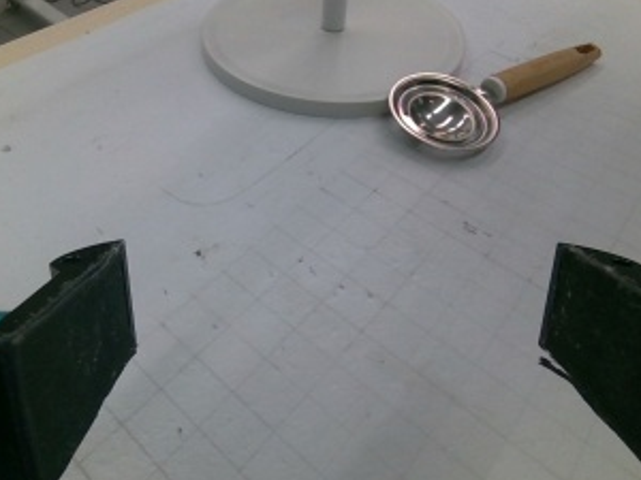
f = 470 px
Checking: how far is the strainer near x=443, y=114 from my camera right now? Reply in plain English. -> The strainer near x=443, y=114 appears at a camera distance of 0.308 metres.
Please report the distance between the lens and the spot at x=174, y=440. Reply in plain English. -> The spot at x=174, y=440 is at a depth of 0.178 metres.
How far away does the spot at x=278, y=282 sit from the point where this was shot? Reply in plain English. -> The estimated depth of the spot at x=278, y=282 from the camera is 0.228 metres.
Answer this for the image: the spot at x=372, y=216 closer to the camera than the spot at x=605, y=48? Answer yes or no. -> Yes.
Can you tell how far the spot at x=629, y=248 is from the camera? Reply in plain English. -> In camera coordinates, the spot at x=629, y=248 has a depth of 0.257 metres.
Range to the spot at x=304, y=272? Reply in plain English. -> The distance between the lens and the spot at x=304, y=272 is 0.233 metres.
